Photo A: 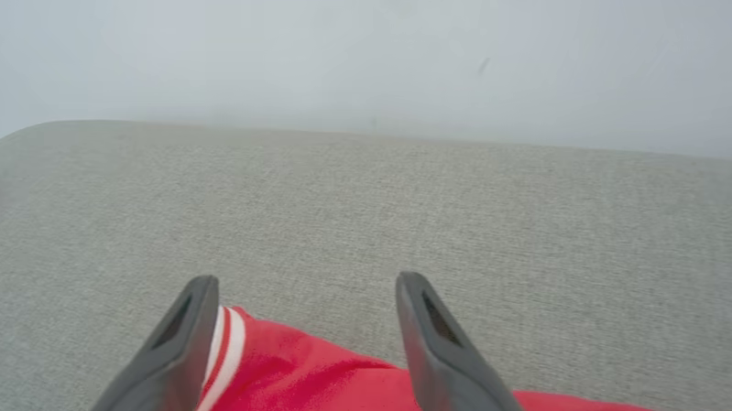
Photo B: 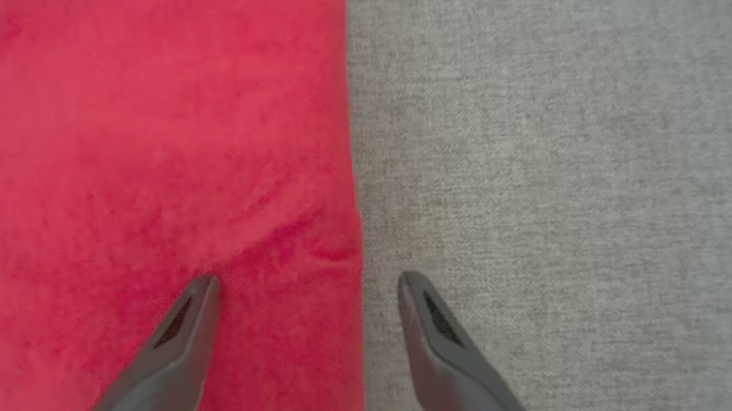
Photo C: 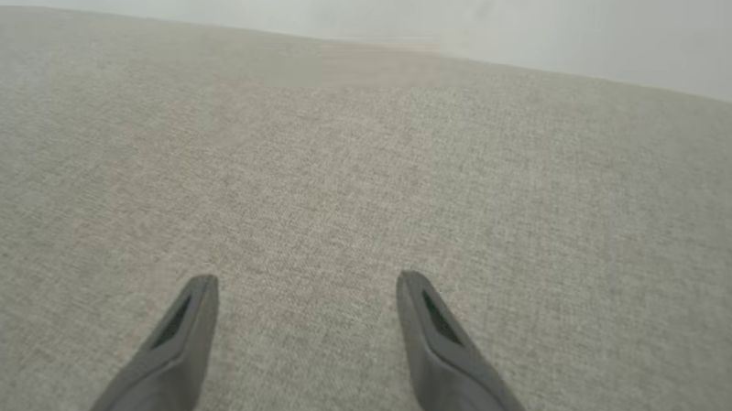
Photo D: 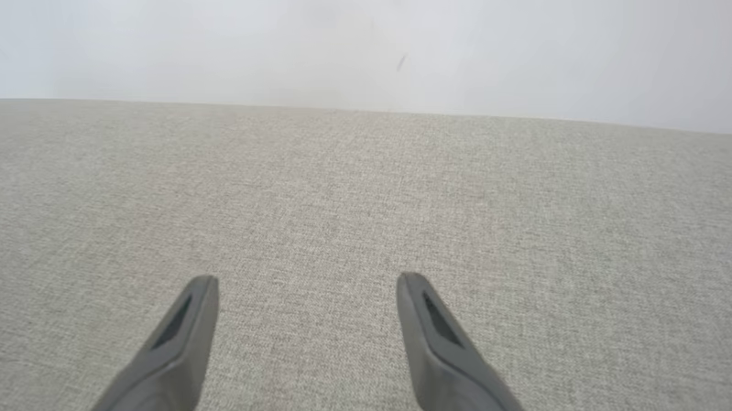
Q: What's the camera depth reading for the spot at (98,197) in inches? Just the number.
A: 9.4
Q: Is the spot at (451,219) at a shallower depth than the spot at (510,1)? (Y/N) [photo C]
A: Y.
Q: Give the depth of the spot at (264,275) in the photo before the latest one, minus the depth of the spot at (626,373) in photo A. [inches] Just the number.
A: -2.9
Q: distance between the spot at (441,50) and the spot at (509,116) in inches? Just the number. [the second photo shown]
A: 1.0
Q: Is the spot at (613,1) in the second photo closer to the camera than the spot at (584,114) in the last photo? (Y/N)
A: Y.
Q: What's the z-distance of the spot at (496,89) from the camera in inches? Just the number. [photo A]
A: 19.6
